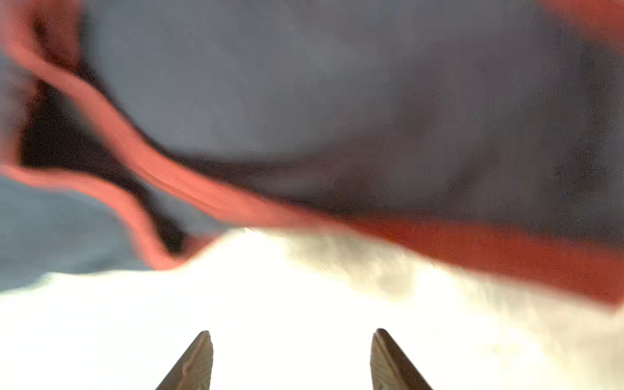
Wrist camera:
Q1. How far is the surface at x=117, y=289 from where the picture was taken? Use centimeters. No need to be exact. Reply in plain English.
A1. From the lens, the surface at x=117, y=289 is about 16 centimeters away.

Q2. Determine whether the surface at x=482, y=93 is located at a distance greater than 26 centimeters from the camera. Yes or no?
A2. no

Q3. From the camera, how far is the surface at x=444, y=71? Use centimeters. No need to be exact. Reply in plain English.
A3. The estimated depth of the surface at x=444, y=71 from the camera is 13 centimeters.

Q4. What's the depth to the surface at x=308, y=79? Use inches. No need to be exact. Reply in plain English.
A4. Relative to the camera, the surface at x=308, y=79 sits at a depth of 5 inches.

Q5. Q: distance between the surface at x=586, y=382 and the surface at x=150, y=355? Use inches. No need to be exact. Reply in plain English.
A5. Straight-line distance, the surface at x=586, y=382 to the surface at x=150, y=355: 8 inches.

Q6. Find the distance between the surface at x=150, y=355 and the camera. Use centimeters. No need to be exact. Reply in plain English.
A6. The surface at x=150, y=355 appears at a camera distance of 16 centimeters.

